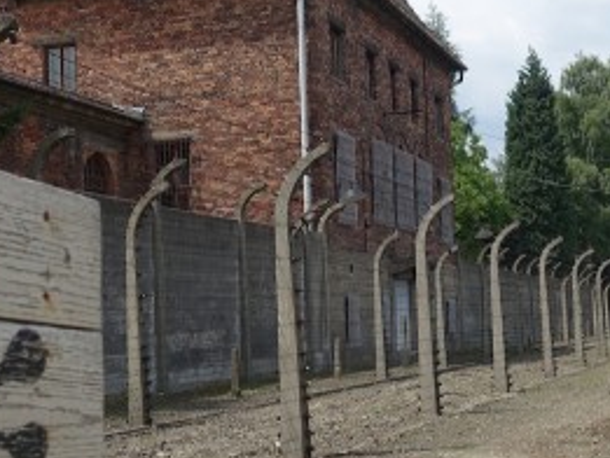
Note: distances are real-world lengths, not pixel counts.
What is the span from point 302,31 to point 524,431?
14.8m

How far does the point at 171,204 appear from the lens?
90.7 ft

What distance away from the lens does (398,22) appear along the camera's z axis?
3441cm

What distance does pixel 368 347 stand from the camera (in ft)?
95.0

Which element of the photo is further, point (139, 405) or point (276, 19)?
point (276, 19)

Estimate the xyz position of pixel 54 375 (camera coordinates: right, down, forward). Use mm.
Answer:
(-378, 221, 1844)

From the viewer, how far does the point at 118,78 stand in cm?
2847

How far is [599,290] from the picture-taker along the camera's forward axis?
33932mm

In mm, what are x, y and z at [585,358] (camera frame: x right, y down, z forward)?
(7238, 3350, 31476)

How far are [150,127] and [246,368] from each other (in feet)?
26.1

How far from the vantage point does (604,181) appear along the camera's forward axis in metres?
63.0

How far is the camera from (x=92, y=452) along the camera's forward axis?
1.92 meters

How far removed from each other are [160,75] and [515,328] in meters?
17.5

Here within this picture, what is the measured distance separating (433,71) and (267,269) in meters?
16.8

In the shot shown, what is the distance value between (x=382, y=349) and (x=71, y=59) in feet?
37.1

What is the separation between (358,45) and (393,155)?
343cm

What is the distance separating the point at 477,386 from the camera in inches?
901

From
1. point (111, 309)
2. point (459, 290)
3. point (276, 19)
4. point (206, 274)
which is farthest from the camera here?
point (459, 290)

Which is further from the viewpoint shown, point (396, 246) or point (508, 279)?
point (508, 279)

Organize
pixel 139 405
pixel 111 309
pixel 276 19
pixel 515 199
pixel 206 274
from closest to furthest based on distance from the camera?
pixel 139 405 → pixel 111 309 → pixel 206 274 → pixel 276 19 → pixel 515 199

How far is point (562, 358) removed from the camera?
3411 centimetres

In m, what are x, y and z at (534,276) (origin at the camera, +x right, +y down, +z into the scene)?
(8.99, 1.88, 47.93)

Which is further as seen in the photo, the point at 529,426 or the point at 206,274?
the point at 206,274
